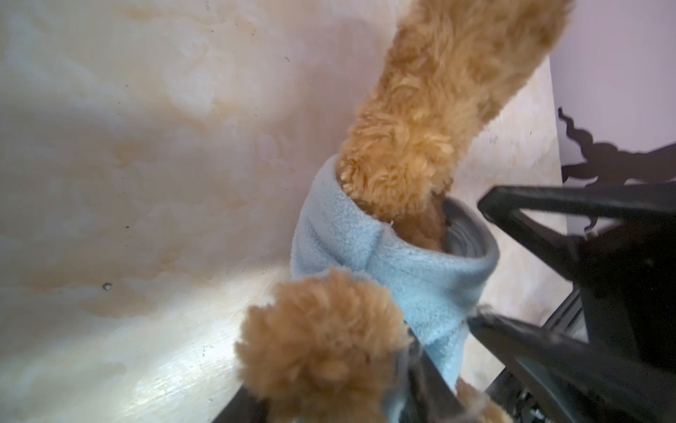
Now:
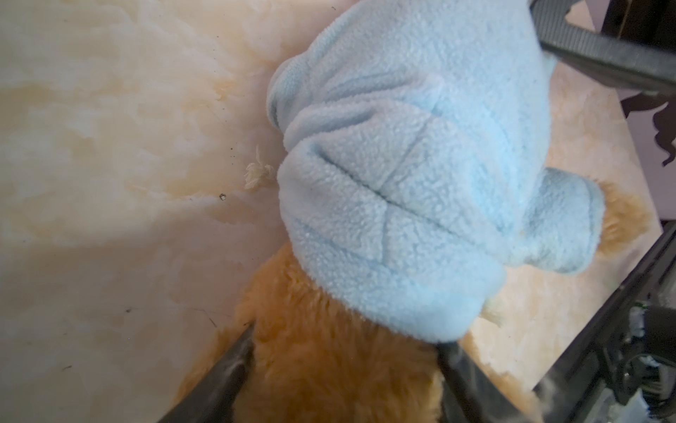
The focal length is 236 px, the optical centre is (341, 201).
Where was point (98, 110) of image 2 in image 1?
out of view
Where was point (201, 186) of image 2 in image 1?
[78, 275]
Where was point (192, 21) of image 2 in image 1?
[92, 63]
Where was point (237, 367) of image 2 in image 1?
moved
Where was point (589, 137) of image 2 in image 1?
hidden
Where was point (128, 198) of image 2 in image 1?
out of view
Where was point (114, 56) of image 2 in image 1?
out of view
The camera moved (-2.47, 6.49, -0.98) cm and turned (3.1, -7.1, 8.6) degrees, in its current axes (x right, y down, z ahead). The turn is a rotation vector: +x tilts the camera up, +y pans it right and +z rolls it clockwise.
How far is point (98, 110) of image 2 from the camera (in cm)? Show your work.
Match in image 1: out of view, so can't triangulate
Depth: about 12.0 cm
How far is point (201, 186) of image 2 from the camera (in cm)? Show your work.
Match in image 1: (78, 275)
Lens distortion: small
Corrected for the turn = (78, 275) rotated by (-3.1, 7.1, -8.6) degrees = (144, 313)
Disparity in y = 313 - 186 = 127 px
Pixels from centre = 313 - 201 = 112 px
Depth = (focal length * move down - pixels from centre * move ahead) / disparity = (236 * 6.49 - 112 * (-0.98)) / 127 = (1531.64 - (-109.76)) / 127 = 1641.4 / 127 = 12.9 cm
